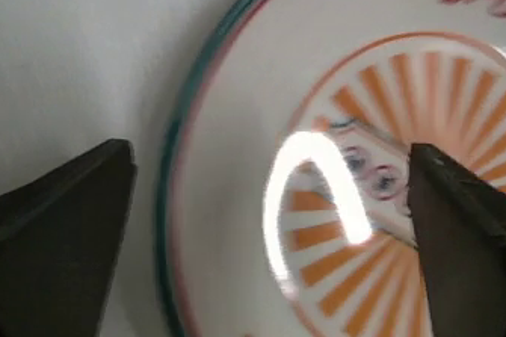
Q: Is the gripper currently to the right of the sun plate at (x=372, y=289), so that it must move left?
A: no
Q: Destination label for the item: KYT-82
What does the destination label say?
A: KYT-82
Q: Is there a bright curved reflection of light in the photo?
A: Yes, a bright white arch of light is reflected there.
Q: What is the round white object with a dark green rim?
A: A plate.
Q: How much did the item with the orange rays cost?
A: Can't tell from the photo.
